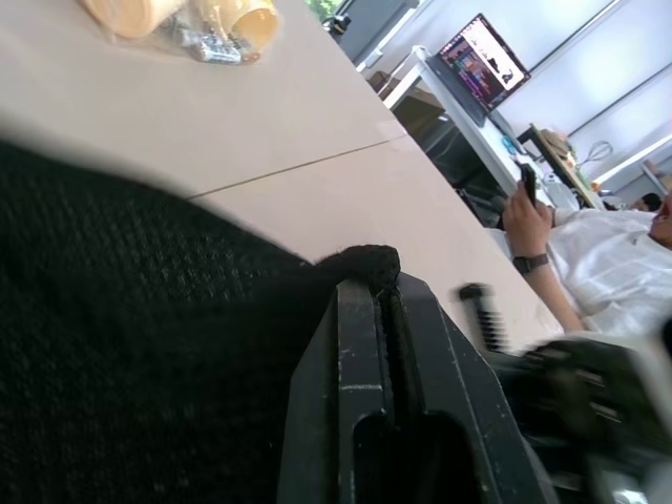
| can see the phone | true |
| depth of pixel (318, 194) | 0.35 metres |
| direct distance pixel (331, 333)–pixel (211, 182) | 0.22 metres |
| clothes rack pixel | no clothes rack visible |
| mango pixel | not visible |
